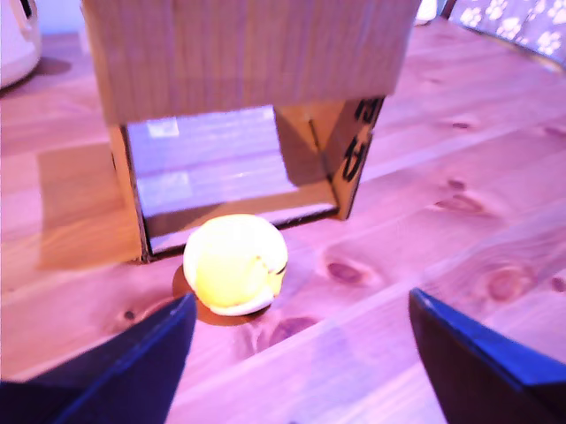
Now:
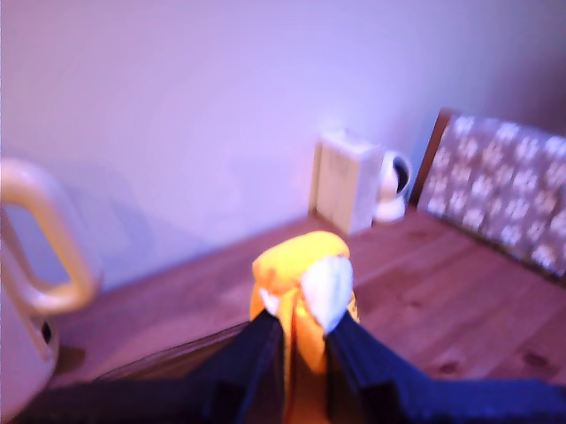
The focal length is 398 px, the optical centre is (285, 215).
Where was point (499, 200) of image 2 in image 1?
[542, 3]
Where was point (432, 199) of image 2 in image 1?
[467, 9]
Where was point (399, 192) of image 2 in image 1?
out of view
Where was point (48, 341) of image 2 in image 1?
[28, 17]
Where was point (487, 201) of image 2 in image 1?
[530, 7]
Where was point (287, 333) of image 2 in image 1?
moved
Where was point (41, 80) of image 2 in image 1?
out of view
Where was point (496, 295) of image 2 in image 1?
[523, 87]
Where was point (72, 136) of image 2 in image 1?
out of view
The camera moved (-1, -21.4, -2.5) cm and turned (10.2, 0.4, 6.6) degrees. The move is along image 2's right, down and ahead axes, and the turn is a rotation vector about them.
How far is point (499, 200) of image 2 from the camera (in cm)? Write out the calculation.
Same point in image 1: (542, 3)
Lens distortion: small
Corrected for the turn = (542, 3) rotated by (-10.2, -0.4, -6.6) degrees = (498, 63)
Disparity in y = 63 - 200 = -137 px
Pixels from centre = 63 - 215 = -152 px
Depth = (focal length × move down - pixels from centre × move ahead) / disparity = (398 × (-21.4) - (-152) × (-2.5)) / (-137) = (-8517.2 - 380) / (-137) = -8897.2 / (-137) = 64.9 cm
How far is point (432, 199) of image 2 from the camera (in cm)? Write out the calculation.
Same point in image 1: (467, 9)
Lens distortion: small
Corrected for the turn = (467, 9) rotated by (-10.2, -0.4, -6.6) degrees = (431, 75)
Disparity in y = 75 - 199 = -124 px
Pixels from centre = 75 - 215 = -140 px
Depth = (focal length × move down - pixels from centre × move ahead) / disparity = (398 × (-21.4) - (-140) × (-2.5)) / (-124) = (-8517.2 - 350) / (-124) = -8867.2 / (-124) = 71.5 cm
